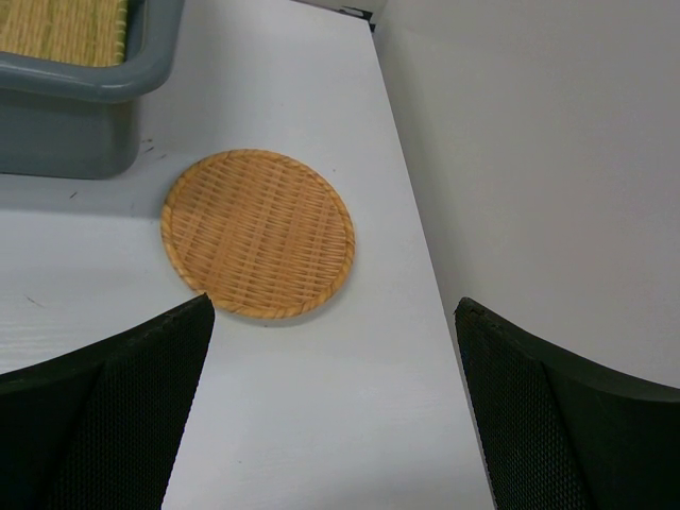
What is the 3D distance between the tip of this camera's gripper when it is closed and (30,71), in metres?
0.23

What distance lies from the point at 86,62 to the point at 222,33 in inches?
6.55

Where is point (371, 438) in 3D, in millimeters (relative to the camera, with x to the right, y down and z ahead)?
(19, 160, 356)

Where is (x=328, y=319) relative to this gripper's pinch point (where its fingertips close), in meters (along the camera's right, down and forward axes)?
(-0.013, 0.044, 0.241)

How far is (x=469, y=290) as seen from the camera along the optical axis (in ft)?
1.50

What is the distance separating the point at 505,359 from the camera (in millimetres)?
101

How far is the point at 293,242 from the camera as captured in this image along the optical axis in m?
0.40

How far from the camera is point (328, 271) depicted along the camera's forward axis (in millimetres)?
394

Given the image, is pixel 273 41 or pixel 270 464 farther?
pixel 273 41

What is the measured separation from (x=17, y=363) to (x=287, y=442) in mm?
201

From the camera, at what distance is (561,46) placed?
347mm

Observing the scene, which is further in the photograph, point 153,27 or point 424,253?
point 424,253

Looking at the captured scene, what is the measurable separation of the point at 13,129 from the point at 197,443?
0.842 ft

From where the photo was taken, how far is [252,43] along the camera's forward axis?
51.2 cm

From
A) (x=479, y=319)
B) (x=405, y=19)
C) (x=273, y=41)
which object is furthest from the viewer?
(x=405, y=19)

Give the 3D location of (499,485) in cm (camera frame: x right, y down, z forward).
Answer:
(3.8, 5.9, 10.5)

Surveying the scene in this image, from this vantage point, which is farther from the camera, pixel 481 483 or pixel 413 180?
pixel 413 180

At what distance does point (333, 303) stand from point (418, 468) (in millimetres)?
163

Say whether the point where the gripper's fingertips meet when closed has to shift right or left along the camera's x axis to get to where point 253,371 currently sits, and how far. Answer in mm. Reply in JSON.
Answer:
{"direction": "left", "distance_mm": 74}

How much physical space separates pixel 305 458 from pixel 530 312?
23.3 centimetres

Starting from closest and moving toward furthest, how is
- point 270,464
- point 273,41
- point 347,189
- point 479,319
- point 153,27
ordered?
point 479,319 < point 153,27 < point 270,464 < point 347,189 < point 273,41

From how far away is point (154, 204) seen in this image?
1.230 feet

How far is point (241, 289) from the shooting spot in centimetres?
35.7

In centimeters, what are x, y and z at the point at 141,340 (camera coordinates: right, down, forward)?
(-5.1, 2.2, 10.1)

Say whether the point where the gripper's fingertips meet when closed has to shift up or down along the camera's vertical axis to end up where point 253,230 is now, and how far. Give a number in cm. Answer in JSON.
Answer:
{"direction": "up", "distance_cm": 4.0}

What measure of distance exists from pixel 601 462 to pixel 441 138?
1.572ft

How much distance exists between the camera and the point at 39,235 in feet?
1.08
